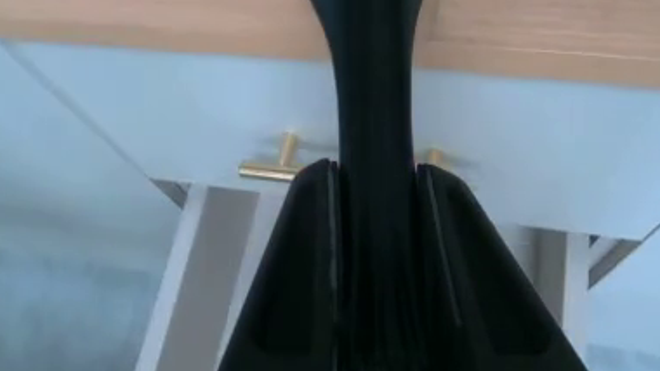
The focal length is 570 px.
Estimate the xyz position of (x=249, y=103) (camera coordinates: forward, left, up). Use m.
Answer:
(0.357, 0.051, 0.052)

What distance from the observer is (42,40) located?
307 millimetres

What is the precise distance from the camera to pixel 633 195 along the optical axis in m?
0.418

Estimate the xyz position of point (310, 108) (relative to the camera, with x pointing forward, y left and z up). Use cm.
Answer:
(35.3, 1.3, 4.8)

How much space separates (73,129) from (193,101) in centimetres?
13.1

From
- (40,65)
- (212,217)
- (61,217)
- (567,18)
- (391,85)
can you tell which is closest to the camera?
(391,85)

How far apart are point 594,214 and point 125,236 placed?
580mm

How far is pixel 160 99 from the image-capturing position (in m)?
0.372

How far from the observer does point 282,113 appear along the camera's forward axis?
1.199ft

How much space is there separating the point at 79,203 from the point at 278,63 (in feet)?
1.449

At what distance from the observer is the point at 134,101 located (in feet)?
1.234

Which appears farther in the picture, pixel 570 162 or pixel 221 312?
pixel 221 312

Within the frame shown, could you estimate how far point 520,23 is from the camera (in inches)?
10.35

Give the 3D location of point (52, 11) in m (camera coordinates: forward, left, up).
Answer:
(0.297, 0.144, 0.091)

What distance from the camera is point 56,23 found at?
0.972 feet

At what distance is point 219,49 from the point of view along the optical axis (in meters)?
0.289

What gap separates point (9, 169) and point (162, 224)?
17.3cm

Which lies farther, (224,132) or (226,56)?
(224,132)

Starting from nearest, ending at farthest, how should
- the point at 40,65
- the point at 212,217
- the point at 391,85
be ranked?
the point at 391,85 → the point at 40,65 → the point at 212,217

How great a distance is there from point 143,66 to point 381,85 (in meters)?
0.245

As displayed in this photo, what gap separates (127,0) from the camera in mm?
293

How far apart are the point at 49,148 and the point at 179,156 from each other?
4.85 inches
